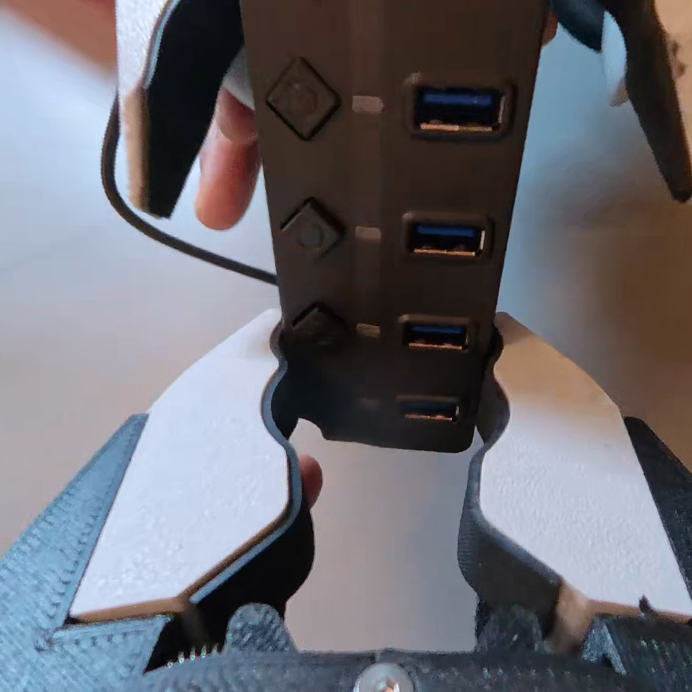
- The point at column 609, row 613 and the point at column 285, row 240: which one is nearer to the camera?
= point at column 609, row 613
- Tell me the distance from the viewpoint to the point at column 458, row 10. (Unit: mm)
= 74
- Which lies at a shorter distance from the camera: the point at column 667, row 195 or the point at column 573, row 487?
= point at column 573, row 487
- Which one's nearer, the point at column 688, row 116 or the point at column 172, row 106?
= point at column 688, row 116
